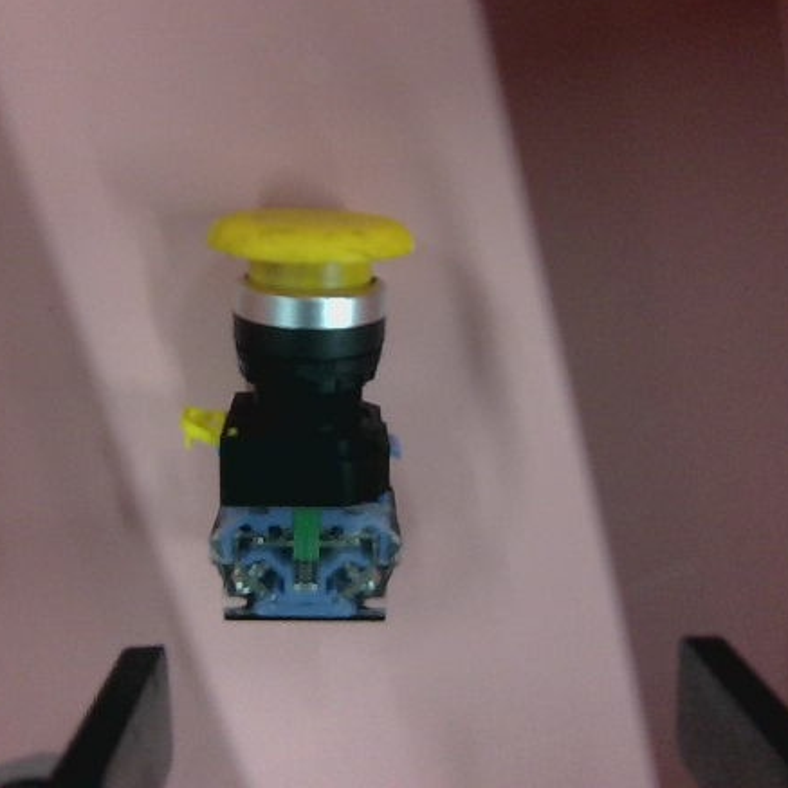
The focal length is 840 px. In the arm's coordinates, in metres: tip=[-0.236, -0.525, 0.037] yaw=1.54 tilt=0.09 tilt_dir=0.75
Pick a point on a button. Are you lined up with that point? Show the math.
Button: pixel (309, 435)
Going straight down, the gripper lands at: (398, 581)
Offset right in the picture ≈ -0.019 m
Offset up in the picture ≈ 0.044 m
Picture right, in the arm's axes = (cos(yaw), sin(yaw)) = (cos(1.54), sin(1.54)) = (0.031, 1.000)
Picture up, in the arm's axes = (-sin(yaw), cos(yaw)) = (-1.000, 0.031)
Move = offset right × picture right + offset up × picture up = -0.019 × (0.031, 1.000) + 0.044 × (-1.000, 0.031) = (-0.045, -0.018) m
Target = tip + move = (-0.236, -0.525) + (-0.045, -0.018) = (-0.281, -0.543) m
Distance to move = √((-0.045)² + (-0.018)²) = 0.048 m
Lined up (within 0.02 m)? 0.048 ≥ 0.02, so no
